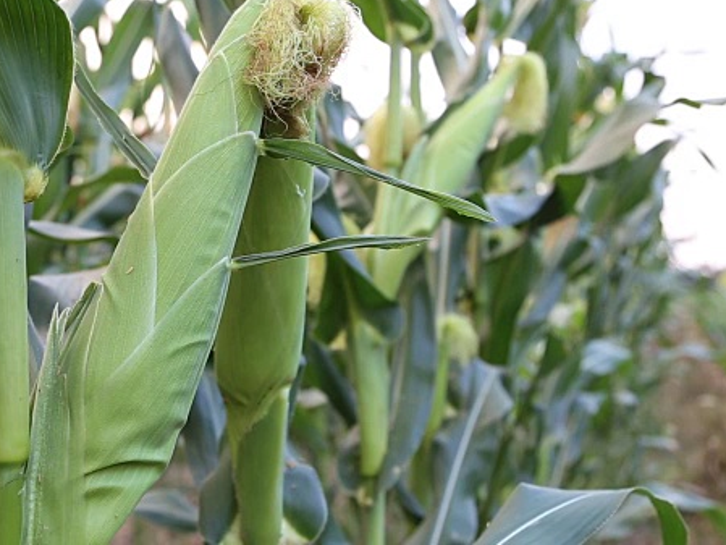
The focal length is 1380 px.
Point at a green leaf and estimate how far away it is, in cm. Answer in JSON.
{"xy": [359, 168], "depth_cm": 54.1}
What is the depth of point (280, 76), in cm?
57.5
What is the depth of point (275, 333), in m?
0.660
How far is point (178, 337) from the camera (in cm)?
55.1
